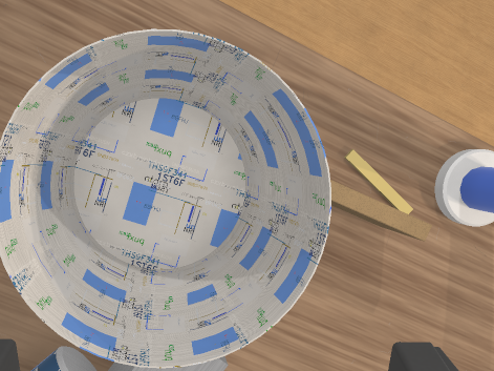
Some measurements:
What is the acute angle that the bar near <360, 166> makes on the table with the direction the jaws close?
42 deg
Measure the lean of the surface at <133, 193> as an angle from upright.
90 deg
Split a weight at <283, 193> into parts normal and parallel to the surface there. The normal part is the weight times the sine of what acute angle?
7 deg
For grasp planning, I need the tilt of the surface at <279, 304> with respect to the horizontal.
89 deg
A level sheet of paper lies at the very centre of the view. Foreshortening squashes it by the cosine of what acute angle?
11 deg
